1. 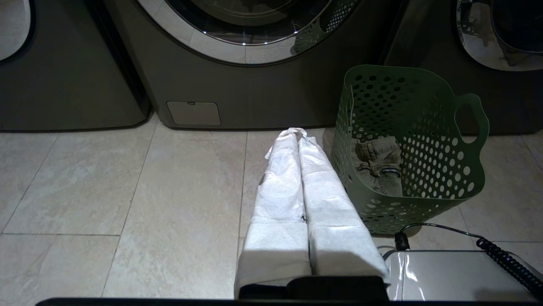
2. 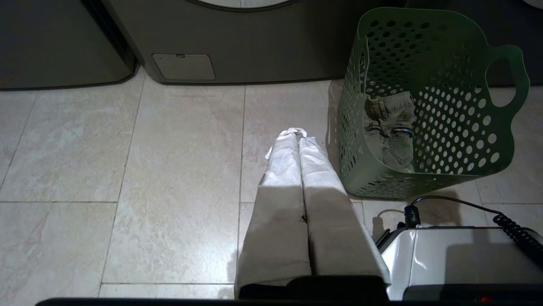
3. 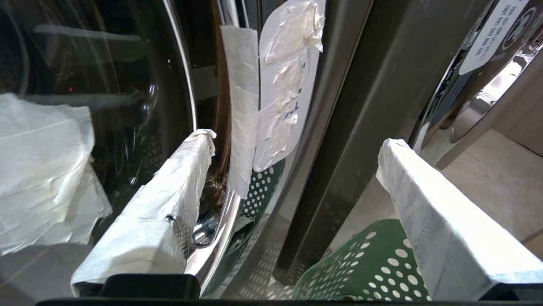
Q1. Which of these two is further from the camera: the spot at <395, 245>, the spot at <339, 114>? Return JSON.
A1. {"result": "spot at <395, 245>"}

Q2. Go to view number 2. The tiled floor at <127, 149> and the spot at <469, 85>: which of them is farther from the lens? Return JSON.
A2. {"result": "tiled floor at <127, 149>"}

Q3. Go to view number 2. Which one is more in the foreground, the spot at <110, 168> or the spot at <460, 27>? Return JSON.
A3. {"result": "spot at <460, 27>"}

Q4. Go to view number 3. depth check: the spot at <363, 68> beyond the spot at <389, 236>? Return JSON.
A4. {"result": false}

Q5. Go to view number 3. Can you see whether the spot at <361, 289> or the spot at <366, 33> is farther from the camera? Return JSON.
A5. {"result": "spot at <361, 289>"}

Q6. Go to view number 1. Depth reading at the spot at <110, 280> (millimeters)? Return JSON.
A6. {"result_mm": 692}

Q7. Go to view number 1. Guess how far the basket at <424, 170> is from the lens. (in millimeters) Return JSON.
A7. {"result_mm": 728}

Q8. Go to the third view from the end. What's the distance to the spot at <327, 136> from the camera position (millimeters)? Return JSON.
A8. {"result_mm": 968}

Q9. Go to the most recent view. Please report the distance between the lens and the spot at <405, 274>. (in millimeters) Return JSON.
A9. {"result_mm": 429}

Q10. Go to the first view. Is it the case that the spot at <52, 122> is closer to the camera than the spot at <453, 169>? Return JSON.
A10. {"result": false}

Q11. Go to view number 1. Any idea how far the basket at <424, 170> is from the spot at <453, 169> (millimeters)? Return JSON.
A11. {"result_mm": 116}

